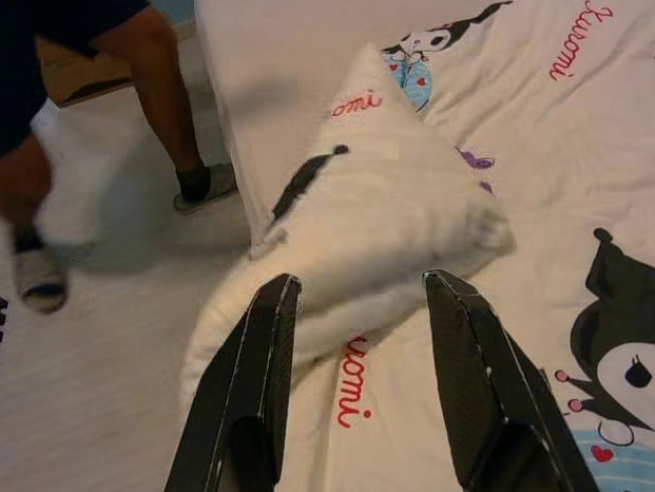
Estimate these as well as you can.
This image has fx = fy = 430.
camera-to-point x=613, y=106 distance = 21.6 in
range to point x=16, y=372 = 40.4 in
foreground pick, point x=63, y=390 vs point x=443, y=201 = Point x=443, y=201
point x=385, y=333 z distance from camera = 17.5 in
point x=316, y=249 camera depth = 15.7 in
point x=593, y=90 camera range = 22.4 in
